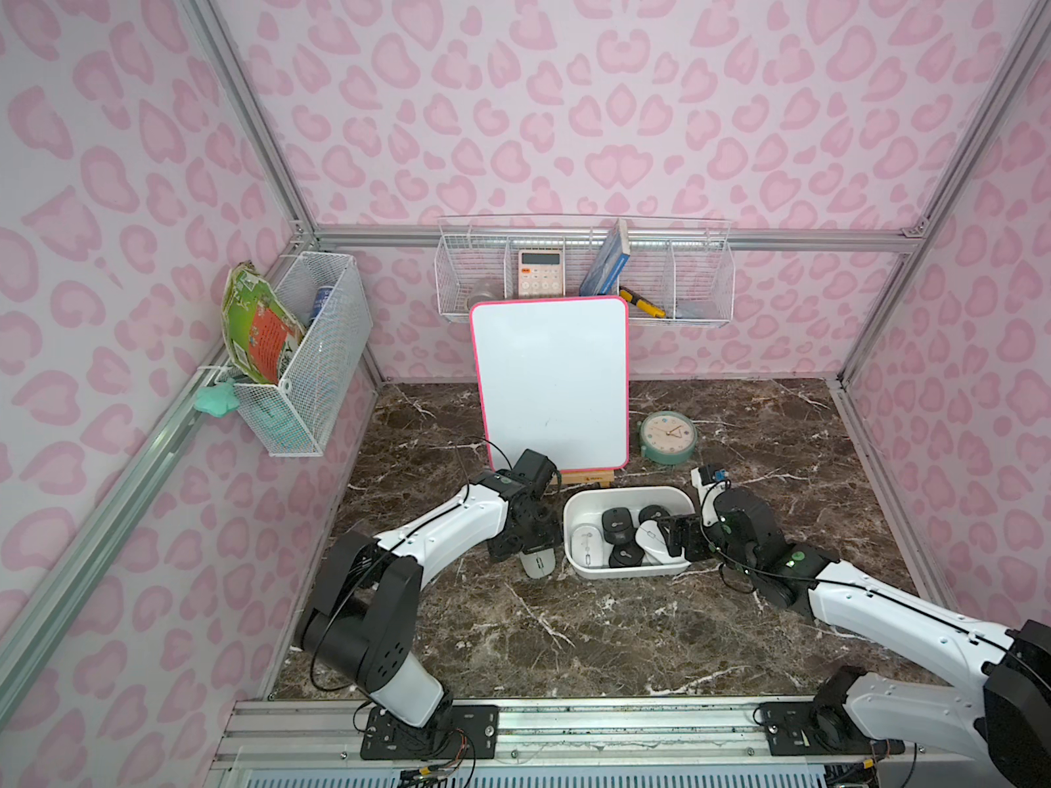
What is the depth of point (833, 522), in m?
0.979
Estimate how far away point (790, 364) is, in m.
1.249
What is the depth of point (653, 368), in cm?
125.7
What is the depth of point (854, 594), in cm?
54.3
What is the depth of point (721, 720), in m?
0.776
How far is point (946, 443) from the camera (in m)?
0.954
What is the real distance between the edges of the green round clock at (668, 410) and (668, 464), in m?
0.126
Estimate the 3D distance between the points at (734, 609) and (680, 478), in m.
0.283
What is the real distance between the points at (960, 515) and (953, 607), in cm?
17.1
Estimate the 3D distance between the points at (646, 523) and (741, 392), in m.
0.473
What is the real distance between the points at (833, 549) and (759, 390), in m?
0.424
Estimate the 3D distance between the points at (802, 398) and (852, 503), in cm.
28.9
